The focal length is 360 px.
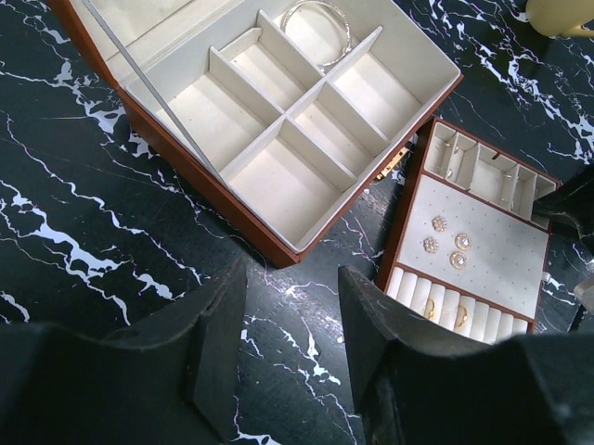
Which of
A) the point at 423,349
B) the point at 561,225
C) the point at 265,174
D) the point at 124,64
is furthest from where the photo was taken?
the point at 561,225

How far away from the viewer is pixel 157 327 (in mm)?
78

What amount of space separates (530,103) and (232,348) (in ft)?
1.49

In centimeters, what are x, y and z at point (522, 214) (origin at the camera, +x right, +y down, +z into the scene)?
(22.7, -1.1, 36.2)

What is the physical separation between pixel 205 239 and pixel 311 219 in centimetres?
9.1

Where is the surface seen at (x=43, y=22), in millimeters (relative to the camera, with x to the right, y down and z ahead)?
(-209, -167, 294)

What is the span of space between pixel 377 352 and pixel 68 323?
261 mm

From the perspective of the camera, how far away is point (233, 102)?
0.32 m

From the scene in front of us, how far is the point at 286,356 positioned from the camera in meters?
0.29

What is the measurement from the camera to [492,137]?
39.1 centimetres

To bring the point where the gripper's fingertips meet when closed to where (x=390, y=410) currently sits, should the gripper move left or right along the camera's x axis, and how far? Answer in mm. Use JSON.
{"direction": "right", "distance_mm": 20}

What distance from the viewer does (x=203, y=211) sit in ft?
0.98

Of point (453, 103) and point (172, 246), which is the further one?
point (453, 103)

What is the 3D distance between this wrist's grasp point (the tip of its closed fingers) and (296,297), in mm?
162

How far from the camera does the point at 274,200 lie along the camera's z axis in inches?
12.22

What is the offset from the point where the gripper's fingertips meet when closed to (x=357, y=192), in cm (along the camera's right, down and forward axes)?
(4.7, -4.5, 12.3)

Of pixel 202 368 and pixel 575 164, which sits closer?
pixel 202 368

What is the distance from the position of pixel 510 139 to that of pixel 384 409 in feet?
1.35

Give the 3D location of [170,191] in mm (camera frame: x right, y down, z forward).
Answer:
(-105, -28, 295)

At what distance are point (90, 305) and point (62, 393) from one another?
26.3 cm

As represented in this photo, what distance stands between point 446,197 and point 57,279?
0.33 metres

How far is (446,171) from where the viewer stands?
342mm

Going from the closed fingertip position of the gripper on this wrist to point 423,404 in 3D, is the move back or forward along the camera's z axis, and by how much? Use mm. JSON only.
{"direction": "back", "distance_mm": 93}

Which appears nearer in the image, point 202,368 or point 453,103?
point 202,368

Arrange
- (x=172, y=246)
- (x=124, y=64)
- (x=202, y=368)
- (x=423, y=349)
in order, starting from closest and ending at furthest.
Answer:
(x=423, y=349) < (x=202, y=368) < (x=124, y=64) < (x=172, y=246)

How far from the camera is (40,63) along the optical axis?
288mm

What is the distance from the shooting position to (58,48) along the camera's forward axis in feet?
0.96
